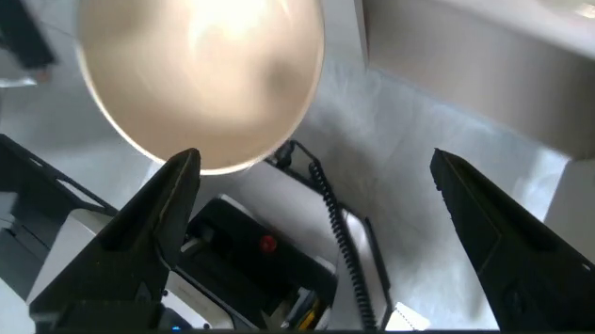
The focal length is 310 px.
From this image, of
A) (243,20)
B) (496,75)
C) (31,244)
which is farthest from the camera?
(496,75)

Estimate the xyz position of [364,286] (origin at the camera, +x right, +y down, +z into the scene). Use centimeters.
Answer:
(10.6, 18.9, 48.5)

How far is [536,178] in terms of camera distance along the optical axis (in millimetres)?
612

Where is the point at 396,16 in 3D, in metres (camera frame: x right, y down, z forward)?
(0.183, -0.278, 0.562)

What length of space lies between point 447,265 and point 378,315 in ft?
0.88

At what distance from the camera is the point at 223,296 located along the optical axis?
1.145 ft

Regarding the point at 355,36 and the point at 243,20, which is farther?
the point at 355,36

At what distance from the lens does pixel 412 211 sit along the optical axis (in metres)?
0.69

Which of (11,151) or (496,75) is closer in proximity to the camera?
(11,151)

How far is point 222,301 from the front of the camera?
0.34 m

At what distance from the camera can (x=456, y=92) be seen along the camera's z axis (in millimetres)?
546

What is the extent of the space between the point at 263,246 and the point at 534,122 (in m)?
0.51

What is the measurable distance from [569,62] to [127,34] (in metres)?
0.62

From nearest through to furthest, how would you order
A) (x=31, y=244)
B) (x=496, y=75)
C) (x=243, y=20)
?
1. (x=243, y=20)
2. (x=31, y=244)
3. (x=496, y=75)

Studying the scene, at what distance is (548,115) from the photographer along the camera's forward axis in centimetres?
50.3

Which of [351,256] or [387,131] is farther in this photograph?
[387,131]

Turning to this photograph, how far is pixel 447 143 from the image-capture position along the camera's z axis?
0.66 metres

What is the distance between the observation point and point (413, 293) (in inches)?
27.38

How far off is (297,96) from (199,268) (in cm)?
27.0

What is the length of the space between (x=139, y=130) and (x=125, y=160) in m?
0.71

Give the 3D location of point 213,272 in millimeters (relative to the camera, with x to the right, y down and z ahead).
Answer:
(-109, 137, 397)

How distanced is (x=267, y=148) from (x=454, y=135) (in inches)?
22.38

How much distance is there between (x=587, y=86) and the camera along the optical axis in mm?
480
